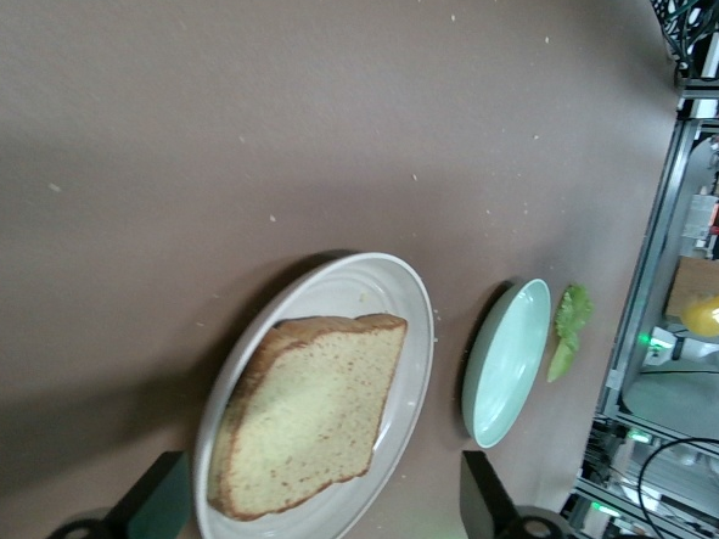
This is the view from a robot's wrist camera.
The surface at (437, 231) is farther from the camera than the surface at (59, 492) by 191 millimeters.
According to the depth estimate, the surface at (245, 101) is 209 millimeters from the camera.
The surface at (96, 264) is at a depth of 175 millimeters.
